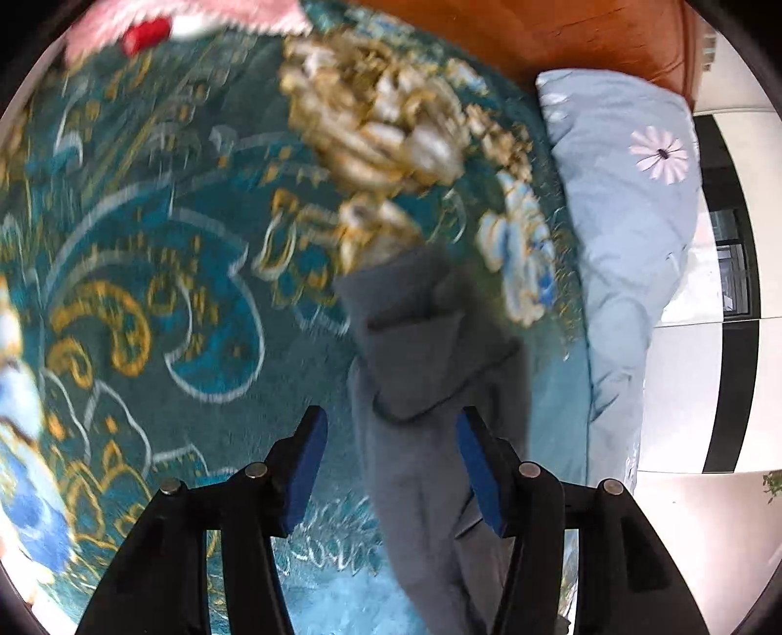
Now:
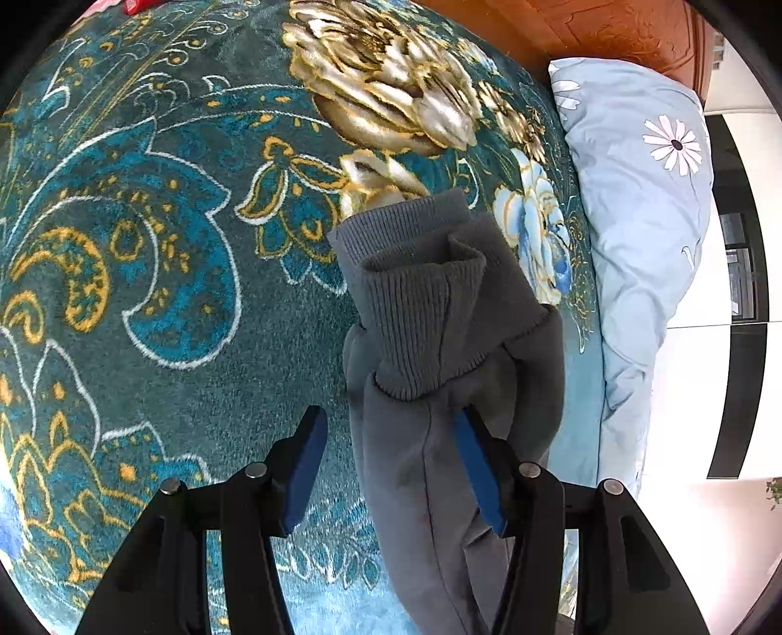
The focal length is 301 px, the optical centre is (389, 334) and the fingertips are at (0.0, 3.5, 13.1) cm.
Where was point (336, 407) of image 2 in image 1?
[343, 424]
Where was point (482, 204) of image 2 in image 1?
[468, 233]
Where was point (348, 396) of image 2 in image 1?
[353, 416]
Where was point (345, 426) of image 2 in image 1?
[350, 439]
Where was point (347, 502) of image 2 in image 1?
[354, 501]
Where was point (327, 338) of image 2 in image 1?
[334, 369]
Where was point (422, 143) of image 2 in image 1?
[412, 182]
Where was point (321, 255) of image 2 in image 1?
[327, 299]
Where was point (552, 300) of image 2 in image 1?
[535, 316]
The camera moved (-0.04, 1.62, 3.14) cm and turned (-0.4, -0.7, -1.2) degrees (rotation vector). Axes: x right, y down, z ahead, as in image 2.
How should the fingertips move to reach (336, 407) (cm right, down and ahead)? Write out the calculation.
Match in image 1: (343, 424)
Lens distortion: too large to triangulate
Depth ≈ 14.0 cm
Right of the camera ≈ -2.6 cm
Down from the camera ≈ 3.5 cm
From the fingertips = (right, down, depth) − fingertips = (-2.6, 3.5, 14.0) − (0.0, 3.5, 13.1) = (-2.6, 0.0, 0.9) cm
If I closed now, would that point be between the fingertips? maybe
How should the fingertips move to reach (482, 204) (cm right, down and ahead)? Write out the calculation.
Match in image 1: (468, 233)
Lens distortion: too large to triangulate
Depth ≈ 22.6 cm
Right of the camera ≈ 7.8 cm
Down from the camera ≈ -10.8 cm
From the fingertips = (right, down, depth) − fingertips = (7.8, -10.8, 22.6) − (0.0, 3.5, 13.1) = (7.8, -14.3, 9.5) cm
If I closed now, would that point be between the fingertips? no
